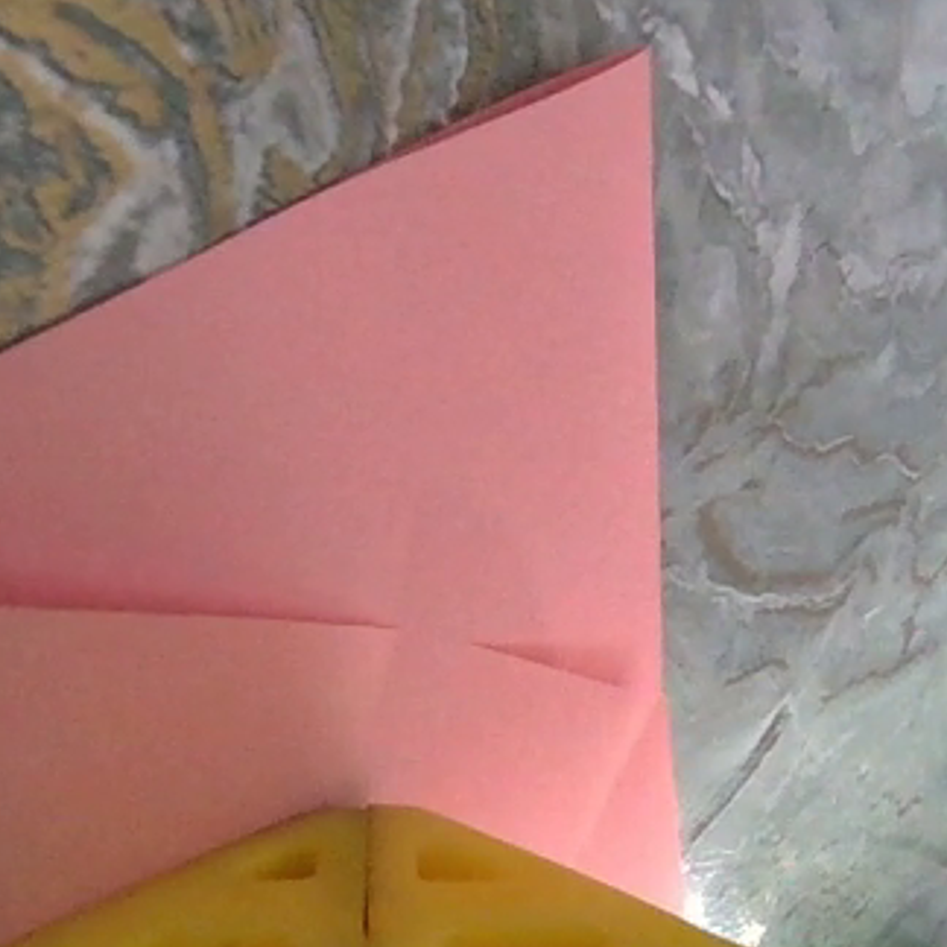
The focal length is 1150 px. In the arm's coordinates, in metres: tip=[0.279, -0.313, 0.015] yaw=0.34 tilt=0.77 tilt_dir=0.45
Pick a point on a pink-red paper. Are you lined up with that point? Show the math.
Pink-red paper: at (284, 536)
Where the gripper would land if lowered straight down: (348, 867)
Offset right in the picture ~ -0.008 m
Offset up in the picture ~ 0.032 m
Picture right, in the arm's axes = (cos(yaw), sin(yaw)) = (cos(0.34), sin(0.34)) = (0.943, 0.333)
Picture up, in the arm's axes = (-sin(yaw), cos(yaw)) = (-0.333, 0.943)
Move = offset right * picture right + offset up * picture up = -0.008 * (0.943, 0.333) + 0.032 * (-0.333, 0.943) = (-0.018, 0.028) m
Goal = tip + move = (0.279, -0.313) + (-0.018, 0.028) = (0.261, -0.285) m
Length of the move = sqrt((-0.018)**2 + 0.028**2) = 0.033 m
Lined up (within 0.02 m)? 0.033 >= 0.02, so no
